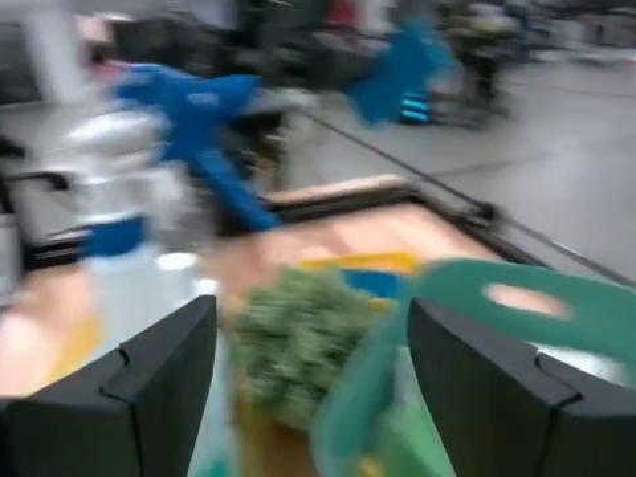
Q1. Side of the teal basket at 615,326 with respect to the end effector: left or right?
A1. Easy: right.

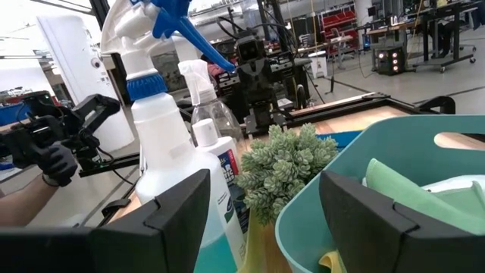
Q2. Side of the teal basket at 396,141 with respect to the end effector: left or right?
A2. Easy: right.

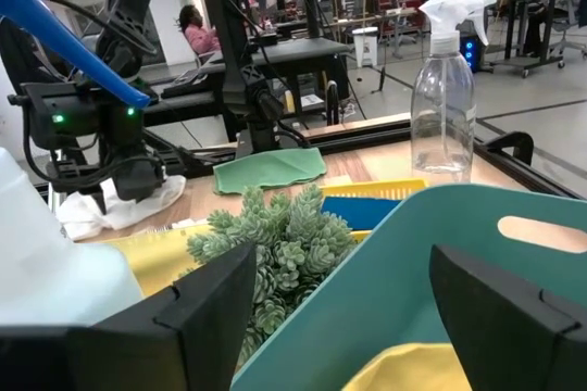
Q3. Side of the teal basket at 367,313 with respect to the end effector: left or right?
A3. Easy: right.

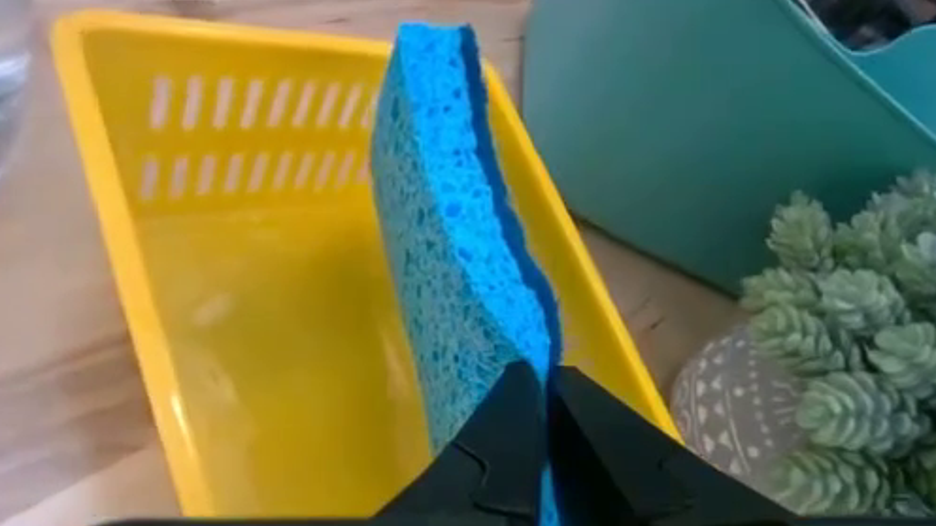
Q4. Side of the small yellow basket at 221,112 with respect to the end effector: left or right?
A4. Easy: left.

